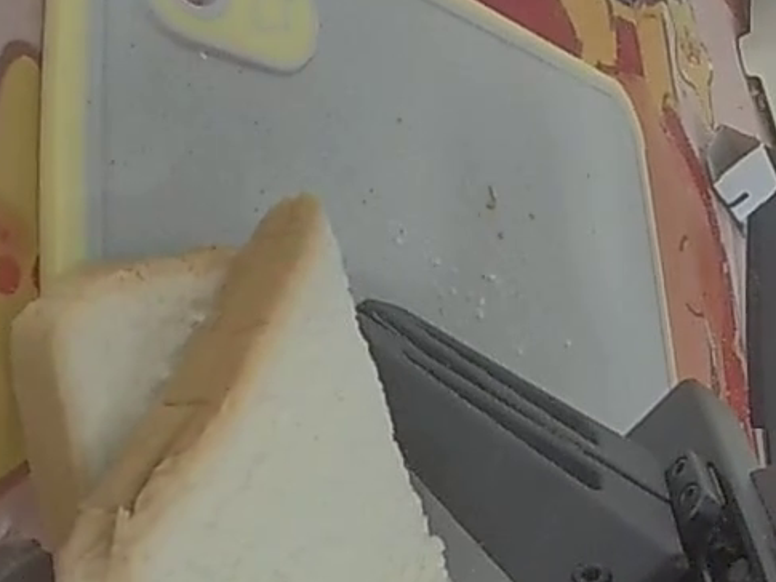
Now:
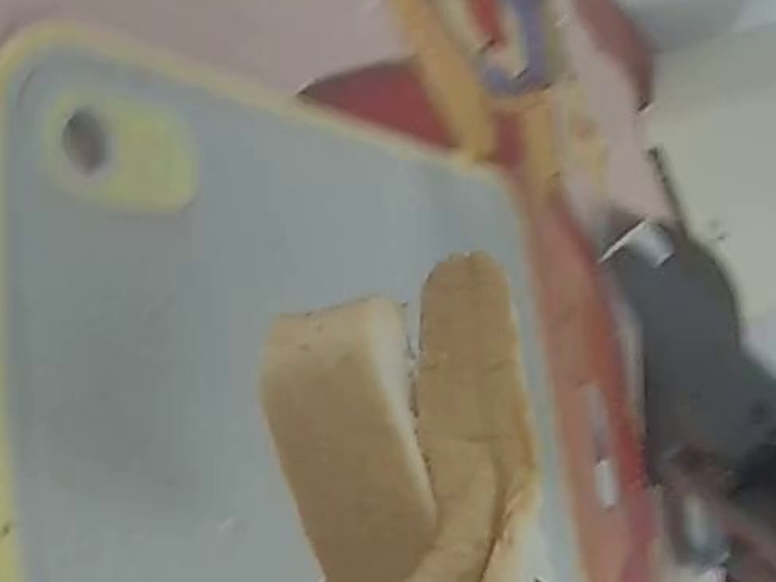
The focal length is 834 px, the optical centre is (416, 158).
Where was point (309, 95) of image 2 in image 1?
out of view
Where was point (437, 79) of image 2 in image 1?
out of view
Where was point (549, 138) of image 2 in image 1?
[663, 54]
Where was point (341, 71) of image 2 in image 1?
out of view
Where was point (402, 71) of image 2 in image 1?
out of view
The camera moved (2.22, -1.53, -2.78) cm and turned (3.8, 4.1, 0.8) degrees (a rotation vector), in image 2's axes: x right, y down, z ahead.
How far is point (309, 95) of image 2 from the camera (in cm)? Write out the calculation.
In image 1: out of view, so can't triangulate
Depth by eye ≈ 26.2 cm
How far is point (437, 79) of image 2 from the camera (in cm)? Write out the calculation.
In image 1: out of view, so can't triangulate
Depth by eye ≈ 34.9 cm
